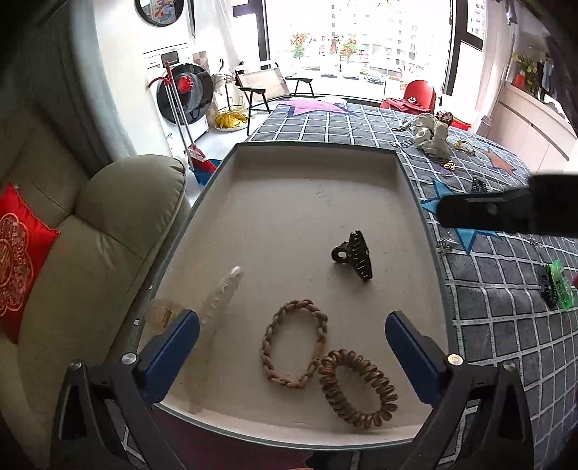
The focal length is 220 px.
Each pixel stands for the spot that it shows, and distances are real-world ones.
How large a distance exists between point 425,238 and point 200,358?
200 millimetres

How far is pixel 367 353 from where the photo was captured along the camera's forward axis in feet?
0.45

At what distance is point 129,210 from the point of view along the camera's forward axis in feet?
1.20

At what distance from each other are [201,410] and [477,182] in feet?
1.46

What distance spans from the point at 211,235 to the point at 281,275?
8.4cm

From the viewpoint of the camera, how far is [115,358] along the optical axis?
1.050 feet

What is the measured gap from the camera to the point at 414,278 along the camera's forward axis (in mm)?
172

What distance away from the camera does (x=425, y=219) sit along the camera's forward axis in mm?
169

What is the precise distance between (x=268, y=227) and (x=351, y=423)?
7.13 inches

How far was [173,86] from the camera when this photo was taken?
758mm

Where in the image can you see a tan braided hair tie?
[294,342]

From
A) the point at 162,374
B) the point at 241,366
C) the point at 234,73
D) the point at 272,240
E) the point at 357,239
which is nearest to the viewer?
the point at 162,374

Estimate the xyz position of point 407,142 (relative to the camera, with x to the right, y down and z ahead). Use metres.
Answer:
(0.212, -0.191, 0.338)

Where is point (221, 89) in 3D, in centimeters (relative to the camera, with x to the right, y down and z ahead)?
(-56.8, -128.9, 142.8)

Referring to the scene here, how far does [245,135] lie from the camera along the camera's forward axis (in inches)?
64.26

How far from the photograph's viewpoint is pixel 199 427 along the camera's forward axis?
0.290 ft

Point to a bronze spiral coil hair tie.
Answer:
(358, 387)

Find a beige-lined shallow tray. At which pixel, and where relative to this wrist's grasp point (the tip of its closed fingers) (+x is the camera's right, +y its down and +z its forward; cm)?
[289,188], offset (-0.2, -10.2, 11.8)

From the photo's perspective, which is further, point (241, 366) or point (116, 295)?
point (116, 295)

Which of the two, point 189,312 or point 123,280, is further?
point 123,280
